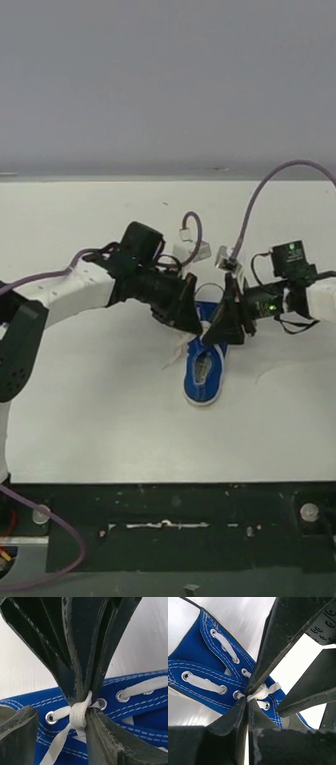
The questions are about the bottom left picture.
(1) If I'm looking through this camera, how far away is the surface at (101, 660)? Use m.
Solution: ~0.124 metres
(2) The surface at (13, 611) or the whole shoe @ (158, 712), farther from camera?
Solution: The whole shoe @ (158, 712)
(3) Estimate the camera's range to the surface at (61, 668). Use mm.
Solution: ~138 millimetres
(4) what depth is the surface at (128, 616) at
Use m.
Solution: ~0.113 metres
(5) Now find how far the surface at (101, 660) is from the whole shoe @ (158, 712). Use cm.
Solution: ~5.6 centimetres
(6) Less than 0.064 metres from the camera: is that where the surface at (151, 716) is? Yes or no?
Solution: No
